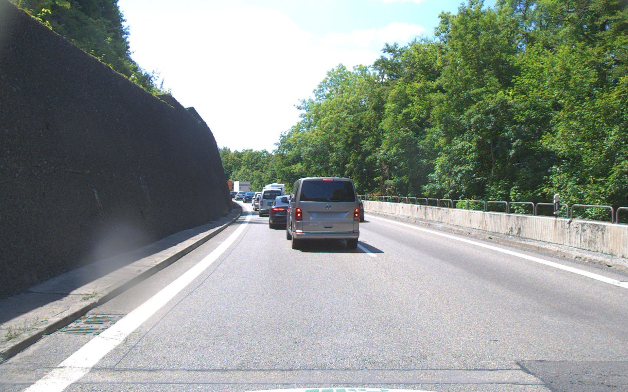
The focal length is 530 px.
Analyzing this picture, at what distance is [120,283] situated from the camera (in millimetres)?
8181

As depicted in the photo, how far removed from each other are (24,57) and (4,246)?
13.3ft

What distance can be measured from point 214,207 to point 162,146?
10.3 m

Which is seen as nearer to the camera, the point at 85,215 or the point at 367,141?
the point at 85,215

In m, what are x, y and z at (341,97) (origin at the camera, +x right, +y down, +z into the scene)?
(3.01, -11.99, 69.27)

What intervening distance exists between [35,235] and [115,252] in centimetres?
325

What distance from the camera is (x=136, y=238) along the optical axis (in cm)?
1285

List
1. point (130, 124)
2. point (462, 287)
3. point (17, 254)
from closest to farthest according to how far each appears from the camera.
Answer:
point (17, 254) < point (462, 287) < point (130, 124)

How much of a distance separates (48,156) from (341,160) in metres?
70.3

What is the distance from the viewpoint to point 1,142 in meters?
7.68

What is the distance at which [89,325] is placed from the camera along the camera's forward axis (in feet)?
20.2

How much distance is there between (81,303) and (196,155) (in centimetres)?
2091

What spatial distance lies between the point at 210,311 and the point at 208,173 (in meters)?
24.4

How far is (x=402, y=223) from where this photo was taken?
26.8 meters

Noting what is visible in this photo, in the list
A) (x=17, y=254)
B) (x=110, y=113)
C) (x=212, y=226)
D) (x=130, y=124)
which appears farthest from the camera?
(x=212, y=226)

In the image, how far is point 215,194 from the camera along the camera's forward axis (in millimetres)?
31010

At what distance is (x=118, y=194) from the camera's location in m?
12.4

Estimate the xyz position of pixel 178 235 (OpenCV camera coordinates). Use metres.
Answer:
(-4.41, 1.28, 16.54)

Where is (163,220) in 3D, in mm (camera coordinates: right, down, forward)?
(-4704, 800, 15926)

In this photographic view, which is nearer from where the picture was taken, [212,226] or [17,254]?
[17,254]

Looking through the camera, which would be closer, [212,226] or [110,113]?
[110,113]

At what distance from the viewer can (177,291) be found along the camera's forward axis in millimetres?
8284

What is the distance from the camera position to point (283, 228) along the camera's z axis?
2351cm
